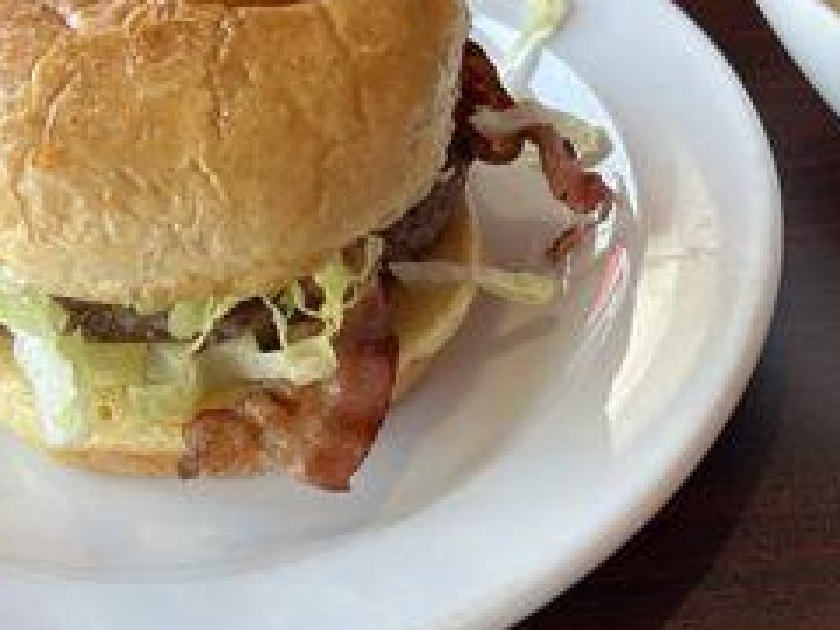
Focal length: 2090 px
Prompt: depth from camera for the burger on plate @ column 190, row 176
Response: 35.7 centimetres.

